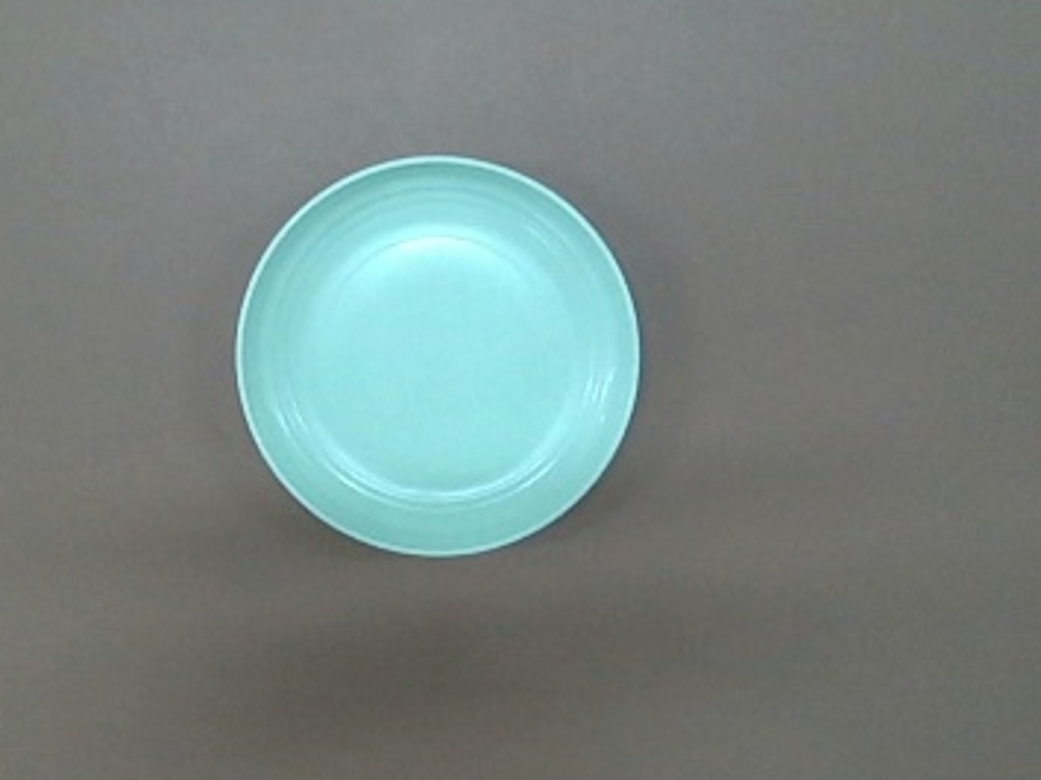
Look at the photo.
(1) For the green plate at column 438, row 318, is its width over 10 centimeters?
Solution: yes
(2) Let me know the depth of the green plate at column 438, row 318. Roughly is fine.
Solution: I'd estimate 58 centimeters.
